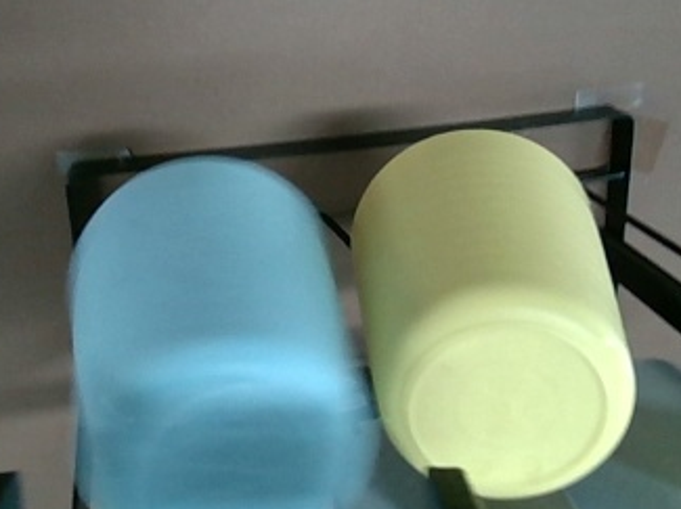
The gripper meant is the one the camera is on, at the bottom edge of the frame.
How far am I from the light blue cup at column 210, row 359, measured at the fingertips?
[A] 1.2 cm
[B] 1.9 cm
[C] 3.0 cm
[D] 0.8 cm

[C]

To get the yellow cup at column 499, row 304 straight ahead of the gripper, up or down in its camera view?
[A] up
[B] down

[A]

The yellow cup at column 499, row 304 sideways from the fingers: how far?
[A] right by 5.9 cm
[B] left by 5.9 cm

[A]

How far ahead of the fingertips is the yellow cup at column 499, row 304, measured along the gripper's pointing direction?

1.8 cm

